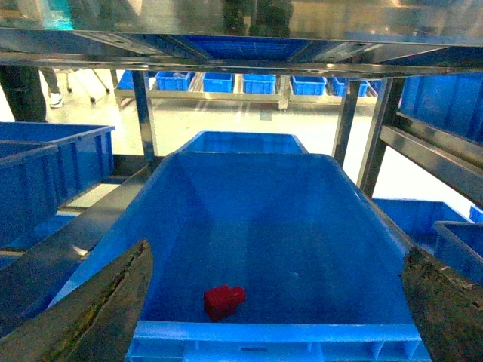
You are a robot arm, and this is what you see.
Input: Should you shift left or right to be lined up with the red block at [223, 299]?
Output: Left, I think.
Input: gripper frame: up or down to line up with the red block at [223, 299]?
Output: You'd move down.
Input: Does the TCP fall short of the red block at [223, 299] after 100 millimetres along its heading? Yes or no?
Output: yes
